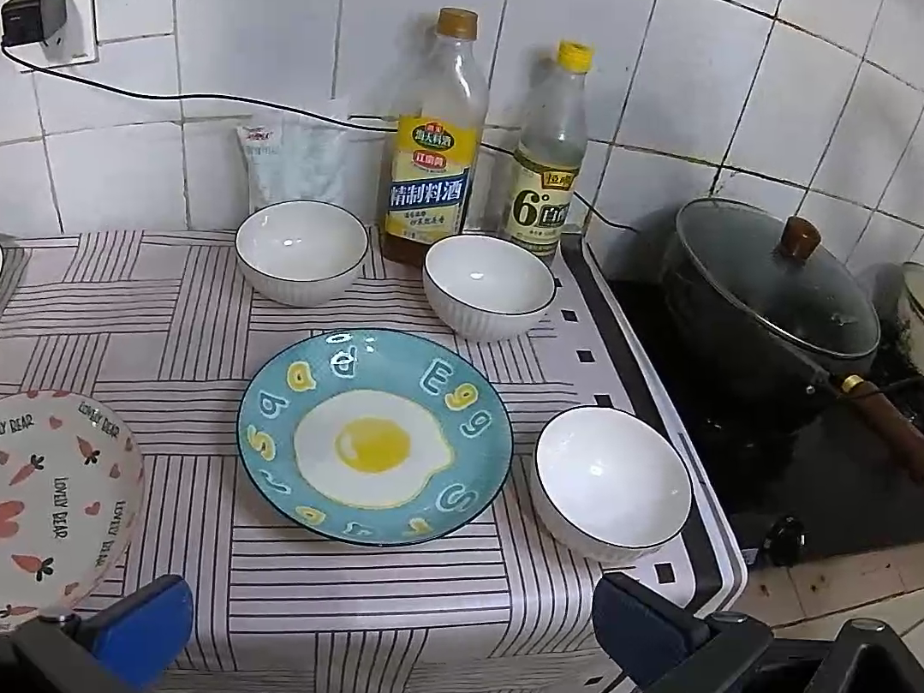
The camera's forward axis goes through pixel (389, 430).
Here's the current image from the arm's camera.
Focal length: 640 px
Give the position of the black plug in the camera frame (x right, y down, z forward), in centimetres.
[-28.9, -34.6, 37.4]

